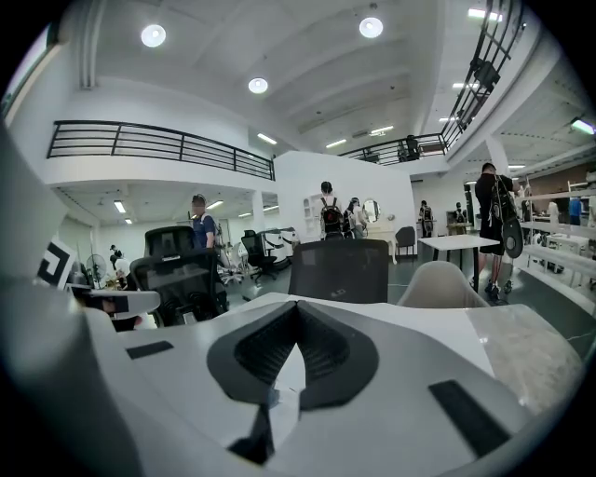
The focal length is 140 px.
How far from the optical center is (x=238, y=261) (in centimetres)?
317.7

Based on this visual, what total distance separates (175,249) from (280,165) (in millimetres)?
4202

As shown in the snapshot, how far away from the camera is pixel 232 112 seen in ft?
10.582

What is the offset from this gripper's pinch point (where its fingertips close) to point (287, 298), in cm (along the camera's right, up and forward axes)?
(-4.8, -23.3, 50.7)

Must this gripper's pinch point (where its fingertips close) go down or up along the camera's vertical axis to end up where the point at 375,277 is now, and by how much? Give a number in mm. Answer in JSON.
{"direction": "down", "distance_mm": 100}

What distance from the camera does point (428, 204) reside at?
3.173 m

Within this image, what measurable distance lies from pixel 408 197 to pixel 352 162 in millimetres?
1478

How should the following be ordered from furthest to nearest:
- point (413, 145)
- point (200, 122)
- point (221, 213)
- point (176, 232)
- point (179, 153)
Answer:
1. point (221, 213)
2. point (413, 145)
3. point (200, 122)
4. point (179, 153)
5. point (176, 232)

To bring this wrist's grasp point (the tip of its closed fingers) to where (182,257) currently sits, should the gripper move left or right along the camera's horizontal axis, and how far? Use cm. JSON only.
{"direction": "left", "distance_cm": 57.8}

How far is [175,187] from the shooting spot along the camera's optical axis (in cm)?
246.5

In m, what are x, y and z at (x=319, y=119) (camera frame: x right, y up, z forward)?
(0.768, 4.362, 4.374)

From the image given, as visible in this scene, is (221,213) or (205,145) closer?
(205,145)

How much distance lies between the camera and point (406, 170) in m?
3.152

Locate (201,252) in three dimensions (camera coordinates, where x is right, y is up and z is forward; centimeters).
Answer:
(-53.1, -8.6, 67.6)

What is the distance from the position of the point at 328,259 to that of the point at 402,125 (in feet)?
19.883

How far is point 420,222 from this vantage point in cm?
336.4

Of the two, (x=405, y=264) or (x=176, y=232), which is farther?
(x=405, y=264)

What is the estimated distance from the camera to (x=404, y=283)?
167.1 cm

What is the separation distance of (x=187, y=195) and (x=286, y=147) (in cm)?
387.7

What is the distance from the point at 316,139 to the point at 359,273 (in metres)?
6.154

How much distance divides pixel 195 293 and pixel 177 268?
7.64 inches

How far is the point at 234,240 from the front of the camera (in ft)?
15.161

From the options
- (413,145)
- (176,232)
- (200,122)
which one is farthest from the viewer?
(413,145)

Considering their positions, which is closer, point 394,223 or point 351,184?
point 394,223

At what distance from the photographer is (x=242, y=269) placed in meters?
3.227

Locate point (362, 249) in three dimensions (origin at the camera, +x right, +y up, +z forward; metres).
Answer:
(0.253, -0.052, 0.534)

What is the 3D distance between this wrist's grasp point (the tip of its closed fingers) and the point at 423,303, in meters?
0.741
